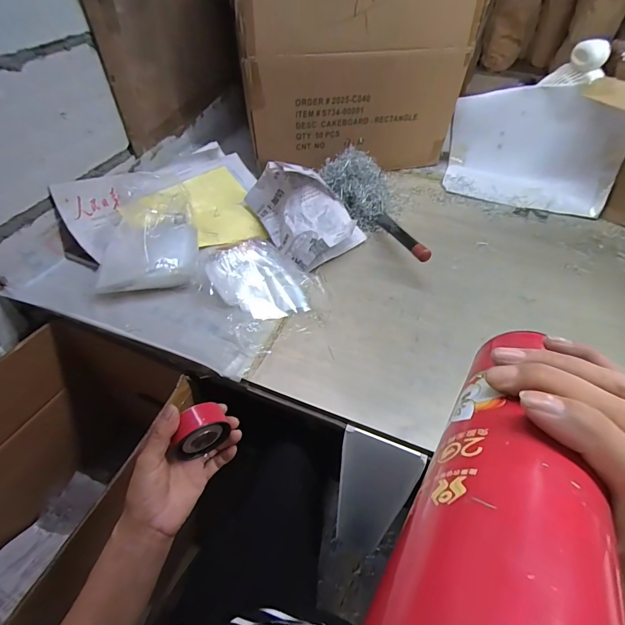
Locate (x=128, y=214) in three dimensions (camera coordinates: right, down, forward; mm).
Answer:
(-413, -219, 797)

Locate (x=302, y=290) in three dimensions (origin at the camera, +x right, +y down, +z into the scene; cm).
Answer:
(-1.9, -4.3, 70.9)

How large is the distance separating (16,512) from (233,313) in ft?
2.000

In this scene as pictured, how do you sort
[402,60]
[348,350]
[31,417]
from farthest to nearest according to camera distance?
[402,60] > [31,417] > [348,350]

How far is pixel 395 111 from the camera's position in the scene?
96.2 cm

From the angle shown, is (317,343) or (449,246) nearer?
(317,343)

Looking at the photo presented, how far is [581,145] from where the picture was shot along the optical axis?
0.916 metres

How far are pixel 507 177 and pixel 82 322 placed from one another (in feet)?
3.689

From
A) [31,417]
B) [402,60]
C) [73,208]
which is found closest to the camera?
[31,417]

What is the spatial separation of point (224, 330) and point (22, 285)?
415 millimetres

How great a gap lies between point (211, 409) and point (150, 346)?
27.9 cm

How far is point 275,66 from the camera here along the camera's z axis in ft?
2.750

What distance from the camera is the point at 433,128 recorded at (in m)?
1.010

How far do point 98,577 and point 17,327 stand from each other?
56.3cm

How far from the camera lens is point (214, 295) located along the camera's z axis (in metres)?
0.661

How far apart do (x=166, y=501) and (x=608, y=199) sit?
45.17 inches

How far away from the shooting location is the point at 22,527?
29.25 inches

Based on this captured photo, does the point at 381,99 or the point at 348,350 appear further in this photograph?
the point at 381,99

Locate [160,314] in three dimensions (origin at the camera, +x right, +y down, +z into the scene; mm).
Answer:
(-277, 4, 647)

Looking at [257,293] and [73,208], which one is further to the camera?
[73,208]

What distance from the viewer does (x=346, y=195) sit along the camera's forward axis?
0.845 meters

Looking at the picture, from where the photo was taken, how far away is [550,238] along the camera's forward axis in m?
0.838

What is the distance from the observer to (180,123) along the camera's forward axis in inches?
40.25
